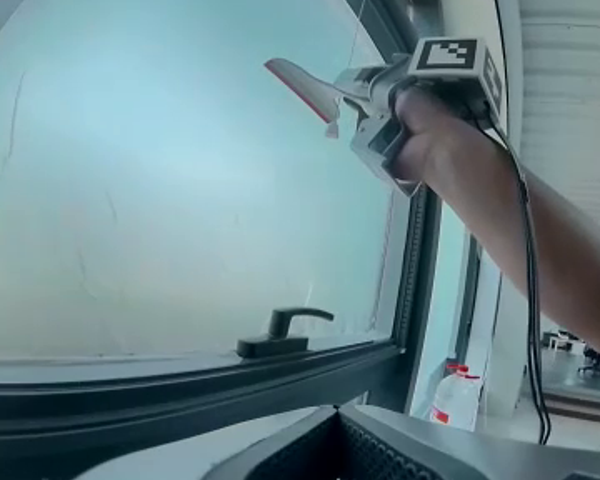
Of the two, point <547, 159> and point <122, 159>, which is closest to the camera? Point <122, 159>.
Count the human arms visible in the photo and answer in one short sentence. There is one human arm visible.
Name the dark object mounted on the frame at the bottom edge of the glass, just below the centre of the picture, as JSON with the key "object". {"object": "window handle"}
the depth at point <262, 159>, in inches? Around 13.7 inches.
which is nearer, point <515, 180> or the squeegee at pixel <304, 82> Point <515, 180>.
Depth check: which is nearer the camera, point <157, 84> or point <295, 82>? Point <157, 84>.
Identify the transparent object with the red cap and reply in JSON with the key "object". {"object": "plastic bottle"}
